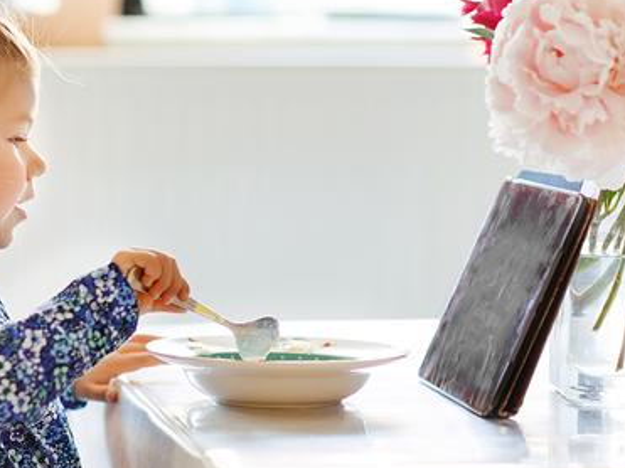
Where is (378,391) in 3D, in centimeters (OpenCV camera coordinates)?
(6, 13, 130)

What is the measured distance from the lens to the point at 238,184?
9.47ft

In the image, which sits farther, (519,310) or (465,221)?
(465,221)

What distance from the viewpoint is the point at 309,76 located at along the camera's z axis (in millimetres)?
2889

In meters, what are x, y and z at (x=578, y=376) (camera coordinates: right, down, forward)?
(0.21, 0.11, 1.25)

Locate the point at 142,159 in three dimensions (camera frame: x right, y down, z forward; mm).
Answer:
(-316, -139, 2830)

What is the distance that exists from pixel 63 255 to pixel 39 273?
55mm

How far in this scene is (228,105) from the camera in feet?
9.35

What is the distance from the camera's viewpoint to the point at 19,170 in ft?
4.64

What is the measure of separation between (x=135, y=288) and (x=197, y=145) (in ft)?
5.27

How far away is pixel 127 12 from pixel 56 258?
0.63 meters

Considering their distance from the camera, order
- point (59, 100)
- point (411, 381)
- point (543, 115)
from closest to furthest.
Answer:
point (543, 115), point (411, 381), point (59, 100)

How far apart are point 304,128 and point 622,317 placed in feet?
5.62

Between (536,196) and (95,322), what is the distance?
0.37 m

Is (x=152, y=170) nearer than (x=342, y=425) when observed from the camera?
No

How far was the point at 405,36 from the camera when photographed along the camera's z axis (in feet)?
10.6

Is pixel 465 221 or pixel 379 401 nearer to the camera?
pixel 379 401

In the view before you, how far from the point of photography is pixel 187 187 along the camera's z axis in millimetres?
2860

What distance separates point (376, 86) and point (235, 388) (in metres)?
1.79

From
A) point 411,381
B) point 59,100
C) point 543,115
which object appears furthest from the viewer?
point 59,100

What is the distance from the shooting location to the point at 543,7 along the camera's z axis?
1129mm

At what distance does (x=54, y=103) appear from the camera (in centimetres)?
276

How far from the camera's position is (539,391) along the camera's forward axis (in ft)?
4.30
